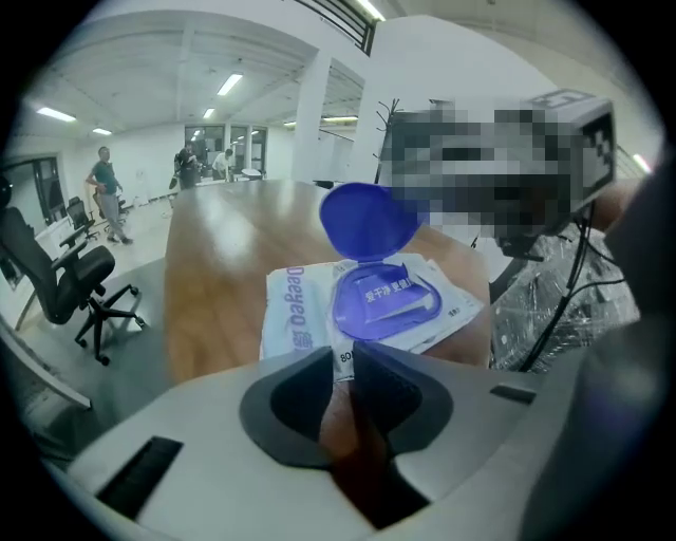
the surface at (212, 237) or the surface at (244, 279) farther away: surface at (212, 237)
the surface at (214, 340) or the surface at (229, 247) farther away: surface at (229, 247)
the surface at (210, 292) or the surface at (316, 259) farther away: surface at (316, 259)
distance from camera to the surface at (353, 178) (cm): 250.0
